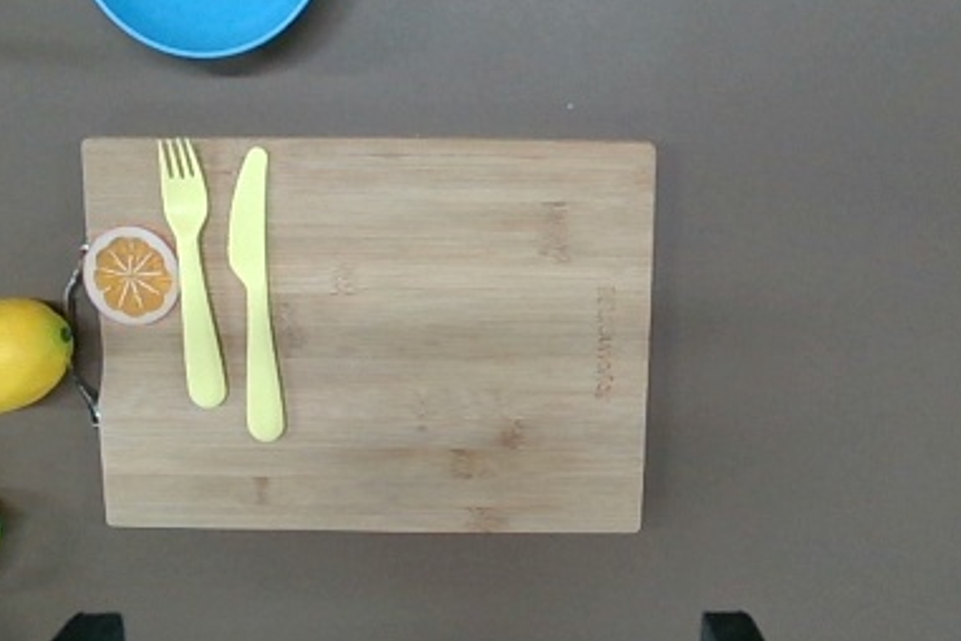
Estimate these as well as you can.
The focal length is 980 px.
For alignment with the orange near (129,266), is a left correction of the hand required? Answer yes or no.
Yes
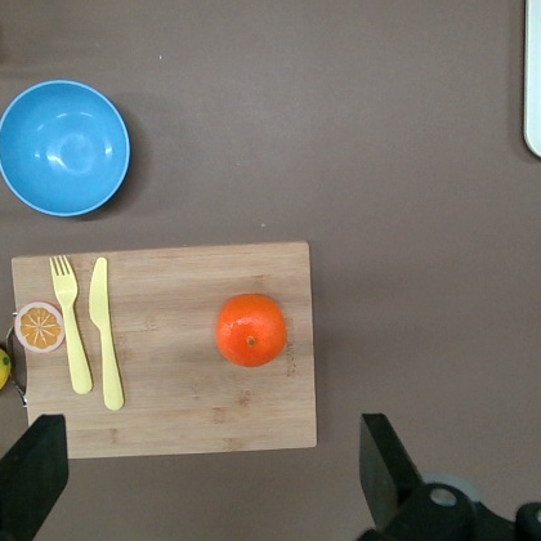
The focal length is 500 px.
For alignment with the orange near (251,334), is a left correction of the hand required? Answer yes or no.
No
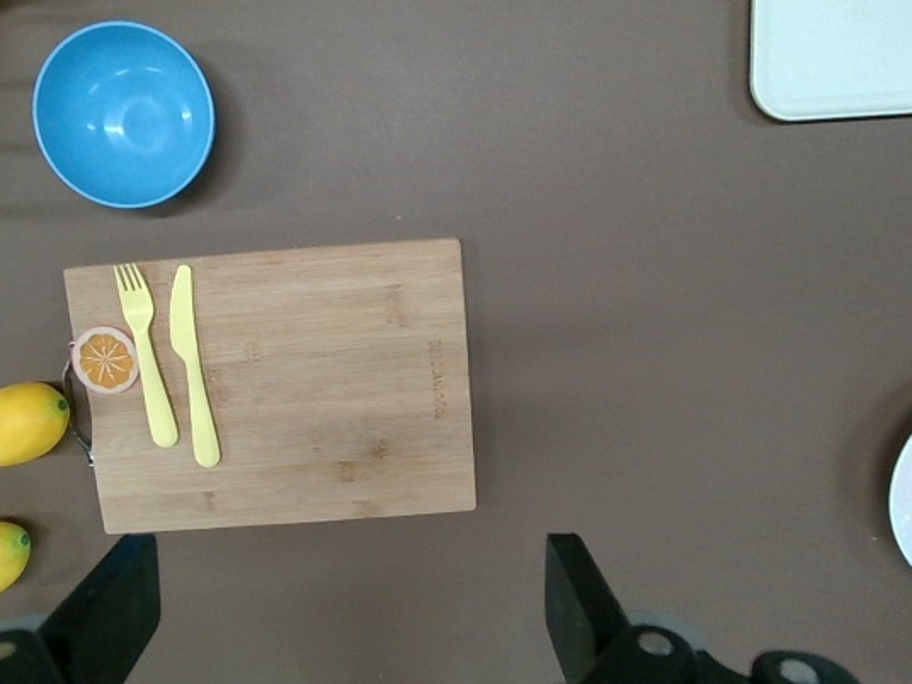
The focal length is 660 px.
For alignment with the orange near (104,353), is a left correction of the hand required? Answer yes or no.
Yes
